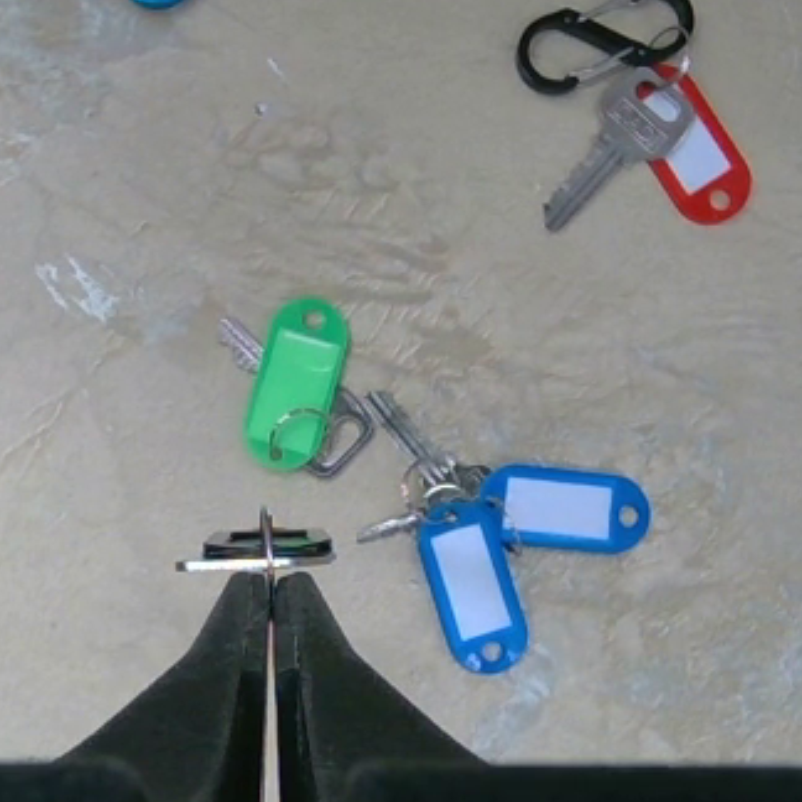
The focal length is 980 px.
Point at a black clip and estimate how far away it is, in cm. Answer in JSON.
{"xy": [568, 21], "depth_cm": 27.1}
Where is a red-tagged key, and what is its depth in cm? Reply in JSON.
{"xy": [704, 174], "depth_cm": 27.2}
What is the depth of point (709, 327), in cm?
27.4
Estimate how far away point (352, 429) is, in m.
0.272
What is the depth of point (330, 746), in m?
0.082
